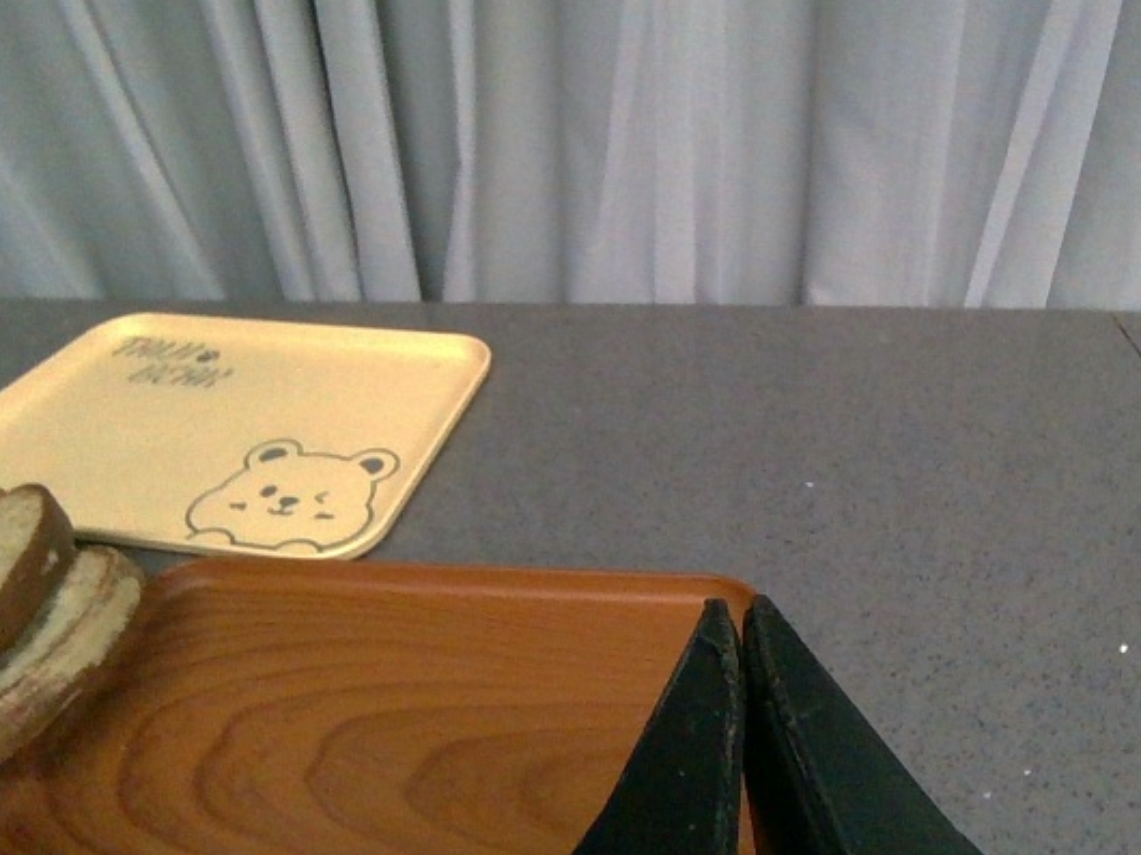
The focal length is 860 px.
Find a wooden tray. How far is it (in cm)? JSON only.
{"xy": [328, 748], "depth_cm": 34.2}
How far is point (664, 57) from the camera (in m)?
0.542
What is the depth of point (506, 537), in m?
0.447
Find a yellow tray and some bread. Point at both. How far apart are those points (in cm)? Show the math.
Yellow tray: at (184, 431), depth ≈ 52.9 cm
Bread: at (54, 666), depth ≈ 29.7 cm
Offset in the image plane ≈ 11.9 cm
Depth offset = 52.9 - 29.7 = 23.2 cm
Distance = sqrt(offset in the image plane^2 + depth offset^2) = sqrt(11.9^2 + 23.2^2) = 26.1 cm
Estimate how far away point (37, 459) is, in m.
0.505
